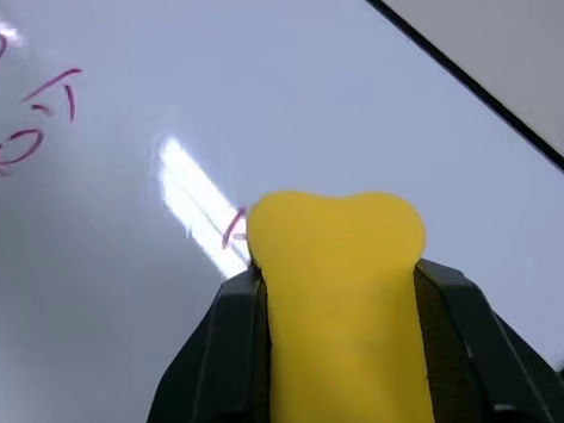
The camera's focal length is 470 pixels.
<question>Which sits closer to the camera, the spot at pixel (514, 374) or the spot at pixel (7, 147), in this frame?</question>
<answer>The spot at pixel (514, 374) is closer to the camera.</answer>
<question>How much farther away does the spot at pixel (346, 204) sit than the spot at pixel (515, 377)? Measure in centimetres. Round it.</question>
<answer>5 cm farther.</answer>
<question>Which of the spot at pixel (465, 293) and the spot at pixel (471, 88) is at the greater distance from the camera?</question>
<answer>The spot at pixel (471, 88) is deeper.</answer>
<question>what is distance of the spot at pixel (355, 418) to the camera
Measure in centimetres. Round it.</question>
<answer>About 8 cm from the camera.</answer>
